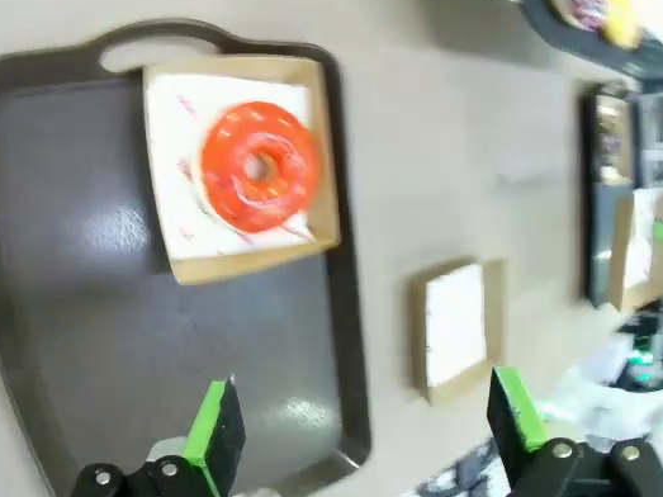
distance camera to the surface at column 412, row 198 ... 44.8 centimeters
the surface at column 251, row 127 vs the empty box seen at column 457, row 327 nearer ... the surface at column 251, row 127
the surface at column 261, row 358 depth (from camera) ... 36.7 centimeters
